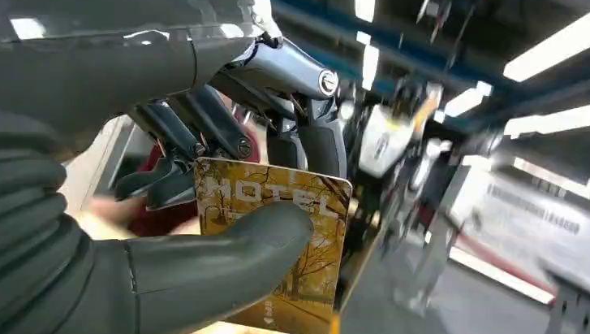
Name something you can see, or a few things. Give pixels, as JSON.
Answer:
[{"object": "golden hotel card", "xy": [326, 242]}]

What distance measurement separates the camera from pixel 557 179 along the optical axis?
5367mm

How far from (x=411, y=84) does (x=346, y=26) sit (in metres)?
2.15

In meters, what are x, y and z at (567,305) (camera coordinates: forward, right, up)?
(1.163, 0.943, -0.481)

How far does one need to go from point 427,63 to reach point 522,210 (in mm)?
3378

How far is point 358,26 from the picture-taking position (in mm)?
3869

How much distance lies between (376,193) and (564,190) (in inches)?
196.73

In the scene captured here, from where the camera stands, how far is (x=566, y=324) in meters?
1.15

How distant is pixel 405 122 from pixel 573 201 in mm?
5048

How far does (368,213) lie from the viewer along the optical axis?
208.2 centimetres

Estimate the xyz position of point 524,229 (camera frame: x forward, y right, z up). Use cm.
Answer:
(546.9, 372.1, -101.5)

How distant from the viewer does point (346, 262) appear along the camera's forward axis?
2254 mm

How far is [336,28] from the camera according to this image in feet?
12.76

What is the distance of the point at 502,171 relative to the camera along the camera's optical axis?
563.7 centimetres

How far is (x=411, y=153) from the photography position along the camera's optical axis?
2.00 meters
